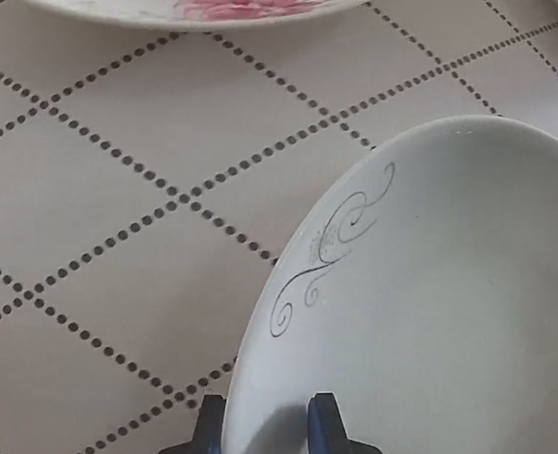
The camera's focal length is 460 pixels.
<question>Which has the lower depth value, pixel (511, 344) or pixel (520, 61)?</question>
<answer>pixel (511, 344)</answer>
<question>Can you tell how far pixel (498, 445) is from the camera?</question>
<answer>149 mm</answer>
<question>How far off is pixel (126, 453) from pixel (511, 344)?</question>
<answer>147 mm</answer>
